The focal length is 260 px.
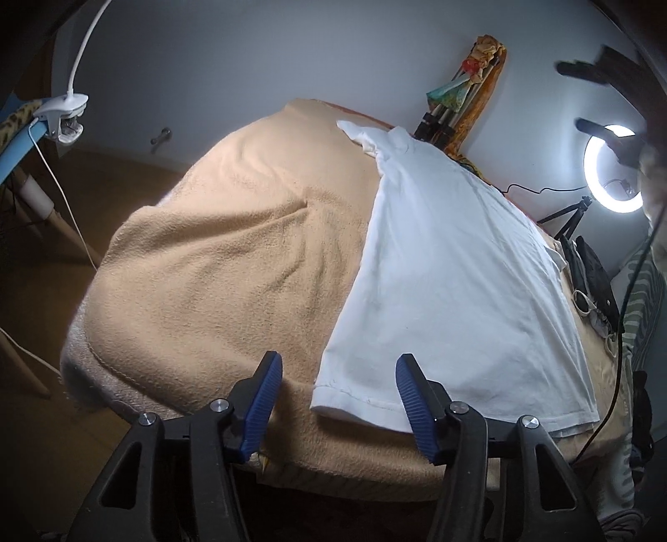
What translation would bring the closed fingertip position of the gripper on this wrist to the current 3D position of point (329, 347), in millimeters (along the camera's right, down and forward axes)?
(-2, -4, -4)

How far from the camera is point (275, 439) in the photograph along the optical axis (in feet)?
0.310

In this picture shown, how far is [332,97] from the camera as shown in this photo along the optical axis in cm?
49.1

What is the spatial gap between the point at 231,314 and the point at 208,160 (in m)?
0.156

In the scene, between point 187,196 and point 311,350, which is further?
point 187,196

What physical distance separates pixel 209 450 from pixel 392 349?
11.1cm

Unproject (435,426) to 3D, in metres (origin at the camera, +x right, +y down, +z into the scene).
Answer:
(0.030, 0.042, 0.064)

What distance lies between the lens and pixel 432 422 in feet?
0.213

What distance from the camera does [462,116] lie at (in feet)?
1.154

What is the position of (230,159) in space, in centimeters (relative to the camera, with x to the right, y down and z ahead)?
(-9.3, -11.3, 19.9)

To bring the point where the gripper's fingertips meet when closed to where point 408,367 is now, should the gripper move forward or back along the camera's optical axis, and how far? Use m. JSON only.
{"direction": "back", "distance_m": 0.033}

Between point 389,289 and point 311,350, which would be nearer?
point 311,350

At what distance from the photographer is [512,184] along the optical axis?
476 millimetres

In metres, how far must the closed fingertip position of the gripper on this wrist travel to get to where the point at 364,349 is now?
0.016

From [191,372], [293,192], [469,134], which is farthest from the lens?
[469,134]

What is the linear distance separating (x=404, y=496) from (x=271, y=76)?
0.767 m

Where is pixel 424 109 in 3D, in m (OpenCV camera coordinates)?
(0.198, -0.385, 0.445)

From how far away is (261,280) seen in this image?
138mm

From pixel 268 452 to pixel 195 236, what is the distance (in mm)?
124

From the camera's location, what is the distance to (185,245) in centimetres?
13.2

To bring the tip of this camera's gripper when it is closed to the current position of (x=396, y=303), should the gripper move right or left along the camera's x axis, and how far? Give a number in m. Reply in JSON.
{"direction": "right", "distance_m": 0.040}

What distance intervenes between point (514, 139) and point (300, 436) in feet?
2.124

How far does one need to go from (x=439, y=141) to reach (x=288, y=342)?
18.54 inches

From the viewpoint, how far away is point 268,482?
9.3 cm

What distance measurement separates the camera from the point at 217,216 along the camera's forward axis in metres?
0.147

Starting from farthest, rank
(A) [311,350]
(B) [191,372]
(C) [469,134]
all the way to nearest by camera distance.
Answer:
1. (C) [469,134]
2. (A) [311,350]
3. (B) [191,372]
